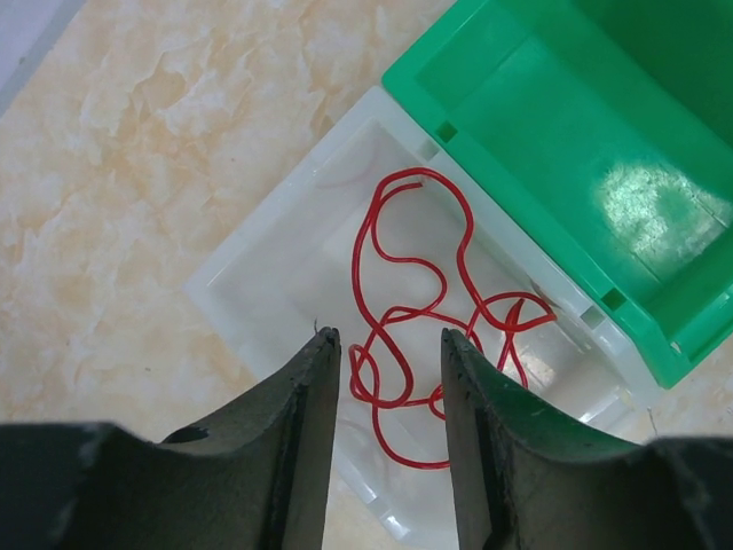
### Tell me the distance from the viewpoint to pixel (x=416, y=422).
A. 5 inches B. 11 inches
B. 11 inches

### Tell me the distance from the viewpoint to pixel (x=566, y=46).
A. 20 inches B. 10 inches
B. 10 inches

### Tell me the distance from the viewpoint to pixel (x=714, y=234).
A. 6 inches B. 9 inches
B. 9 inches

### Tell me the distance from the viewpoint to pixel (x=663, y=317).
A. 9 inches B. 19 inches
A. 9 inches

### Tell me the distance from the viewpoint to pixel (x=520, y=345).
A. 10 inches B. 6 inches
A. 10 inches

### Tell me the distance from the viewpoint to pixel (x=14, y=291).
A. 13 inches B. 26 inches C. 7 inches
A. 13 inches

